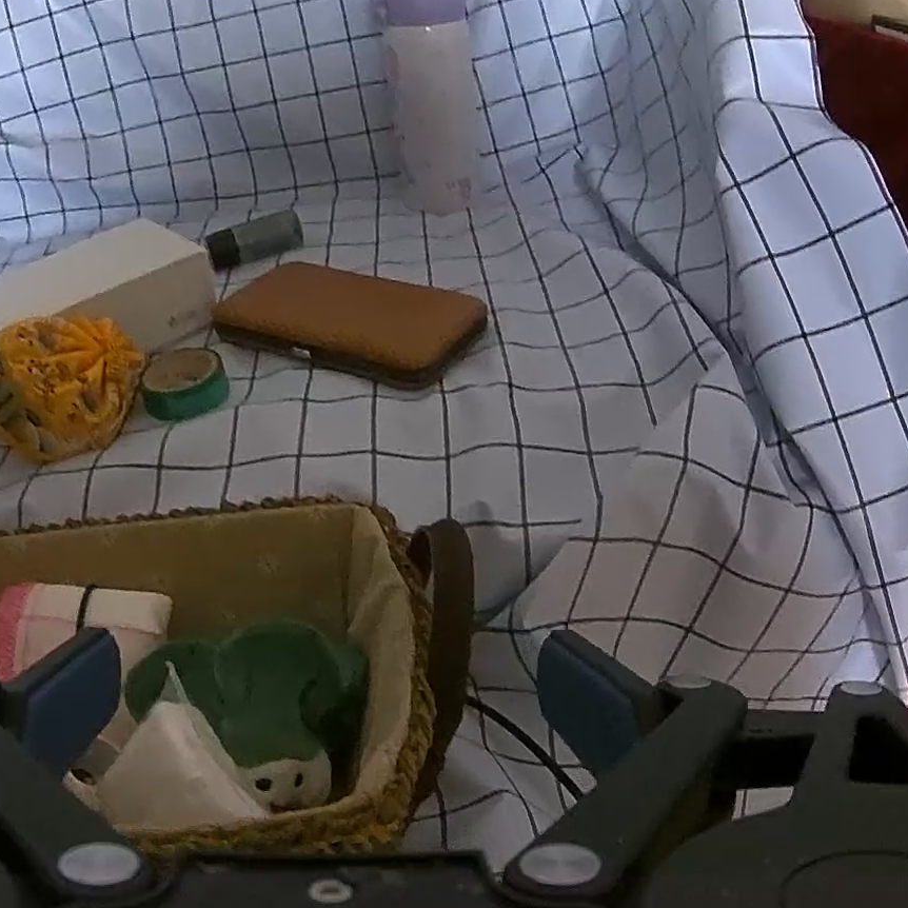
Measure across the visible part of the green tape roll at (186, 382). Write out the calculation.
Real size ≈ 4.7 cm
Edges: (140, 394), (226, 372)
Size in pixels = sqrt((226 - 140)^2 + (394 - 372)^2) = 89 px
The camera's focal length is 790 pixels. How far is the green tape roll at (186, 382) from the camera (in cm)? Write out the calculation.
Depth = focal length * real size / size in pixels = 790 * 4.7 / 89 = 41.7 cm
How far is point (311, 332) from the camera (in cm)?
41.9
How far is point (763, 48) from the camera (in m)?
0.313
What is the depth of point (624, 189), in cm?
48.2
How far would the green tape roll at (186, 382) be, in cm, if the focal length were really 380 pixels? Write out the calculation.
Depth = focal length * real size / size in pixels = 380 * 4.7 / 89 = 20.1 cm
